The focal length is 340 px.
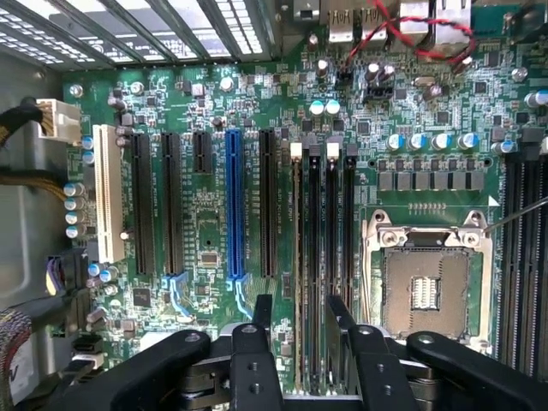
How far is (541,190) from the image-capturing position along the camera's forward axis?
0.635 feet

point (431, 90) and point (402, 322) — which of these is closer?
point (431, 90)

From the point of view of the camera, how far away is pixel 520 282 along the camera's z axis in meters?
0.200

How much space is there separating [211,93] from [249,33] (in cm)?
5.4

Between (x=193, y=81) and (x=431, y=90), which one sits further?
(x=193, y=81)

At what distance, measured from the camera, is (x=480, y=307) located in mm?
203

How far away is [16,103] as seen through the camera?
0.642 feet

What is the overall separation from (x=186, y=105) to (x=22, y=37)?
87mm

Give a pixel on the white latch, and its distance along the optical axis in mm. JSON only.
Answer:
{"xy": [297, 150], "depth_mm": 190}

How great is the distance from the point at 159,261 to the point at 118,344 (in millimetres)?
68

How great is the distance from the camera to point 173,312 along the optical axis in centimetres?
22.5

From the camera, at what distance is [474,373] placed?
84 mm

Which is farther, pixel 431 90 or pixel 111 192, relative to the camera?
pixel 111 192

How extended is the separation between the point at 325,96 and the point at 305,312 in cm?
13.5

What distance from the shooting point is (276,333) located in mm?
218

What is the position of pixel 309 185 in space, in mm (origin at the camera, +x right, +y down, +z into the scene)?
(22, -15, 205)

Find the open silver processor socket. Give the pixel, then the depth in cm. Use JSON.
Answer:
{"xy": [425, 287], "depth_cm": 20.5}

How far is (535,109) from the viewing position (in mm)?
193

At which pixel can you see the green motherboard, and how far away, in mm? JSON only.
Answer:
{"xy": [206, 232], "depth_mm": 219}

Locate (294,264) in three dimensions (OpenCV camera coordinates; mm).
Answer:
(13, 35, 213)
